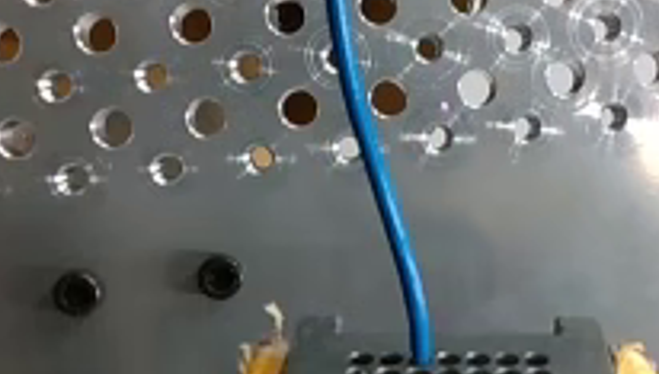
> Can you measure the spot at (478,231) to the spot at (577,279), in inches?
Looks like 1.0 inches.
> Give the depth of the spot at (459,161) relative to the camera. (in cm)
The camera is 21.5 centimetres from the spot at (459,161).
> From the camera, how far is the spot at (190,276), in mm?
It's 218 millimetres away.
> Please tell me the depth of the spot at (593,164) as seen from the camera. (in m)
Estimated at 0.215 metres.
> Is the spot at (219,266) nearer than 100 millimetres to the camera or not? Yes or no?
No
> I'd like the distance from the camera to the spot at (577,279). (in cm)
I'd say 21.7 centimetres.
